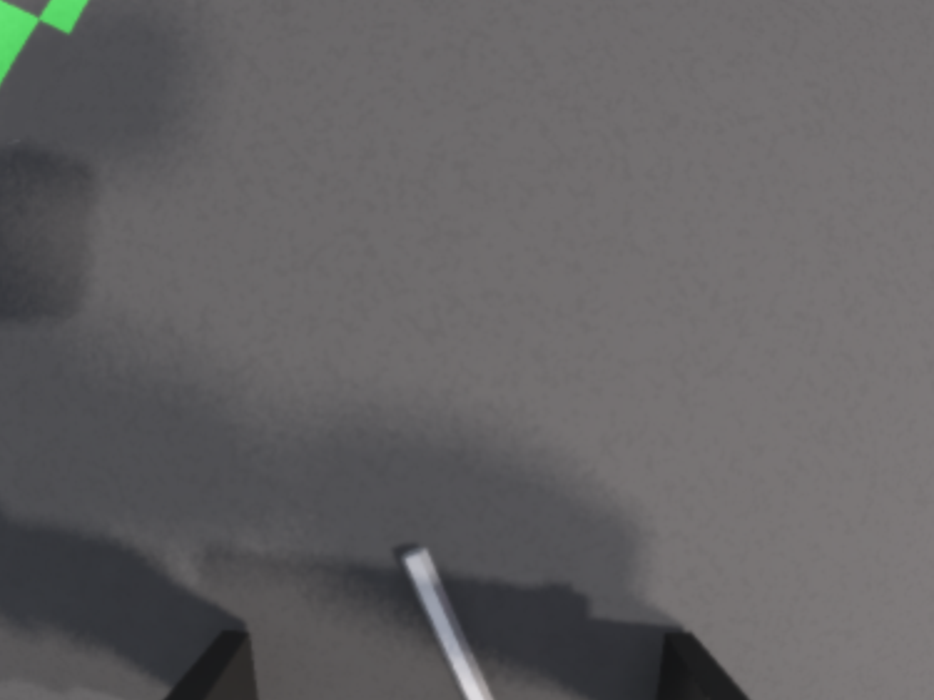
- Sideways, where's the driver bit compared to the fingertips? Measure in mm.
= right 2
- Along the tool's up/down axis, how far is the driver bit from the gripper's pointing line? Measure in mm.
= up 5
